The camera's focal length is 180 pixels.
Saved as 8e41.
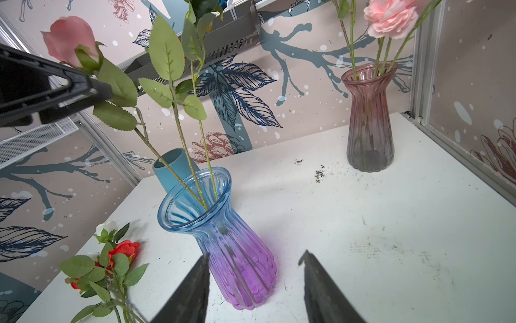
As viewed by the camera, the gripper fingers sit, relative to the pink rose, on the right.
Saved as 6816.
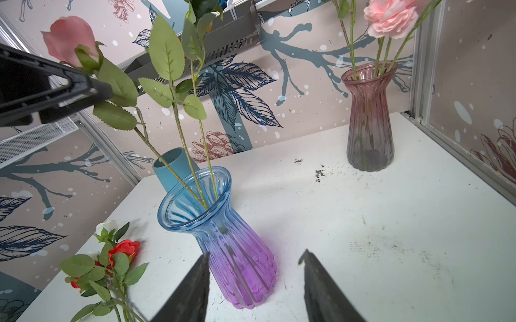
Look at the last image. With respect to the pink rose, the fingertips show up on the right side of the frame.
